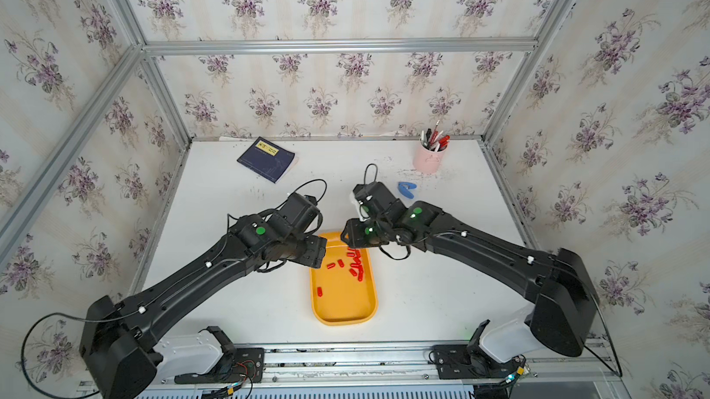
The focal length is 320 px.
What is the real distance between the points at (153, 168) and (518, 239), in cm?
118.4
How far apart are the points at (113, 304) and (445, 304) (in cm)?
75.0
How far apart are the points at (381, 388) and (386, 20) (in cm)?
96.2
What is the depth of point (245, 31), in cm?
95.3
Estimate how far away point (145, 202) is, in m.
1.01
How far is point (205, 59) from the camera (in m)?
1.01
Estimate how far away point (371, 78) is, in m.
1.08
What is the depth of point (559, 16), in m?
0.88
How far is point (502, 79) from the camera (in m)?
1.07
